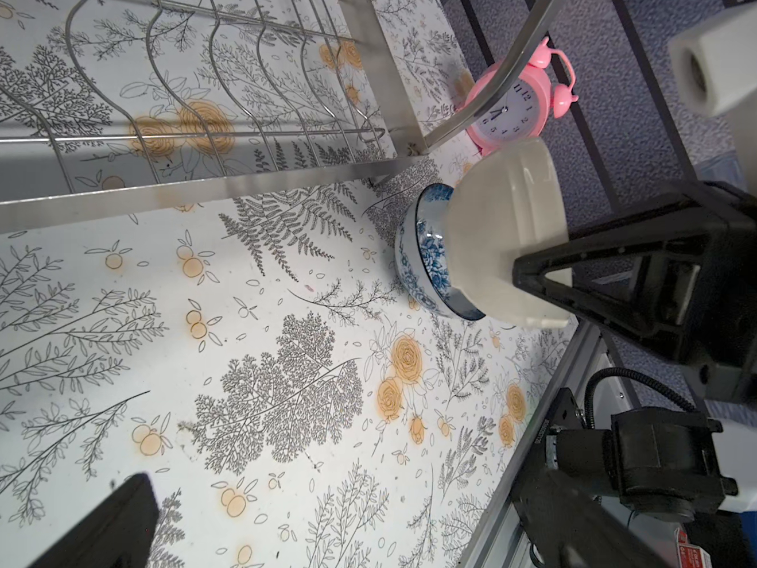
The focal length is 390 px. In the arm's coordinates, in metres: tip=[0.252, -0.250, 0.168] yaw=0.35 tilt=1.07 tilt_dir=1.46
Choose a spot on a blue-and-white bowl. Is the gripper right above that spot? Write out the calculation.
Blue-and-white bowl: at (418, 260)
Where the gripper would land: (159, 474)
Error right in the image ≈ 0.154 m
Error up in the image ≈ 0.139 m
Image right, in the arm's axes = (cos(yaw), sin(yaw)) = (cos(0.35), sin(0.35)) = (0.939, 0.343)
Image up, in the arm's axes = (-sin(yaw), cos(yaw)) = (-0.343, 0.939)
Move = error right × image right + error up × image up = 0.154 × (0.939, 0.343) + 0.139 × (-0.343, 0.939) = (0.097, 0.183) m
New position = tip + move = (0.252, -0.250) + (0.097, 0.183) = (0.349, -0.067) m
Length of the move = √(0.097² + 0.183²) = 0.207 m
Lined up (within 0.02 m)? 0.207 ≥ 0.02, so no
